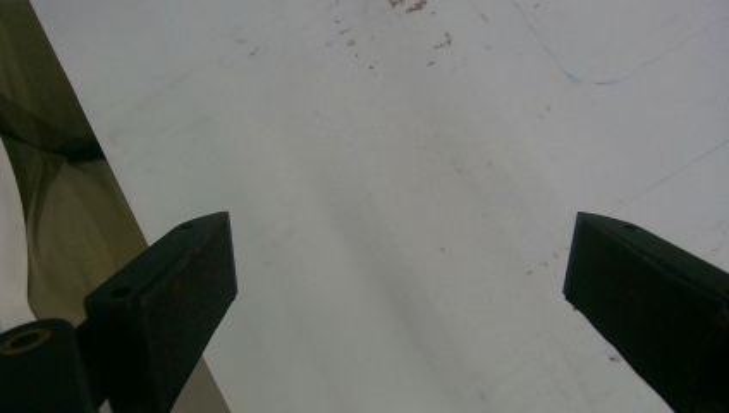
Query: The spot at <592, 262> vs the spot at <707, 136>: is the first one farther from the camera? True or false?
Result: False
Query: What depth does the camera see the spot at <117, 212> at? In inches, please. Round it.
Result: It's about 14 in away.
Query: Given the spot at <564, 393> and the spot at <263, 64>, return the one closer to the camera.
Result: The spot at <564, 393>.
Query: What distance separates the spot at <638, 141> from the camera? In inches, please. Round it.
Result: Its depth is about 10 in.
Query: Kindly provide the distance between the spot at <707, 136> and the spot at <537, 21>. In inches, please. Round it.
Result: approx 5 in
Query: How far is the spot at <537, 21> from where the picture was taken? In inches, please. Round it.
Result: About 10 in.
